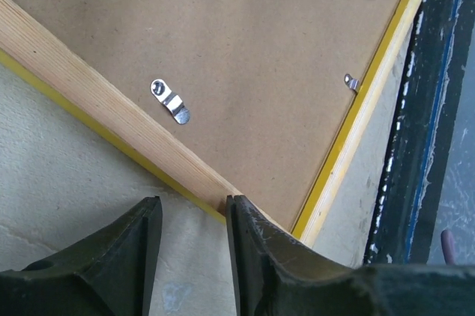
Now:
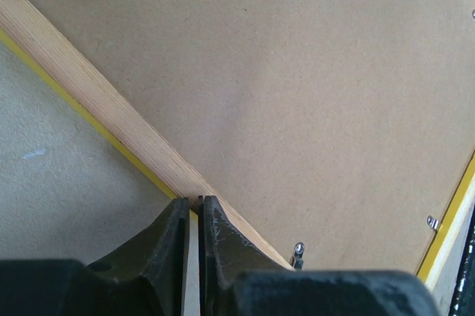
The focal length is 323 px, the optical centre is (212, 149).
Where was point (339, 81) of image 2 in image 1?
out of view
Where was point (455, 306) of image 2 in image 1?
[384, 187]
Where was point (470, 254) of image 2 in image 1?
[397, 131]
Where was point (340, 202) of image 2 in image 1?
[218, 33]
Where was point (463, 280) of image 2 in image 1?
[391, 159]
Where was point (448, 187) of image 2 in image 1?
[368, 44]
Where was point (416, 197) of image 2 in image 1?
[328, 48]
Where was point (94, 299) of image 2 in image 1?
on the gripper
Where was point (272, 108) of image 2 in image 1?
out of view
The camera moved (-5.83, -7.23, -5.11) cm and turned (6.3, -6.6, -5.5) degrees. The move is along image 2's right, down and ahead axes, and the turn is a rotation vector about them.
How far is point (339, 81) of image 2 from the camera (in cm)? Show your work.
Match in image 1: out of view, so can't triangulate
Depth by eye ≈ 20.9 cm
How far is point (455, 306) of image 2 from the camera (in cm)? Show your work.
Match in image 1: (384, 187)
Lens distortion: small
Corrected for the turn = (384, 187) rotated by (-6.3, 6.6, 5.5) degrees = (433, 248)
Parallax in y = 248 - 306 = -58 px
Pixels from centre = 248 - 149 = 99 px
Depth = (focal length × move down - pixels from centre × move ahead) / parallax = (323 × (-7.23) - 99 × (-5.11)) / (-58) = (-2335.29 - (-505.89)) / (-58) = -1829.4 / (-58) = 31.5 cm
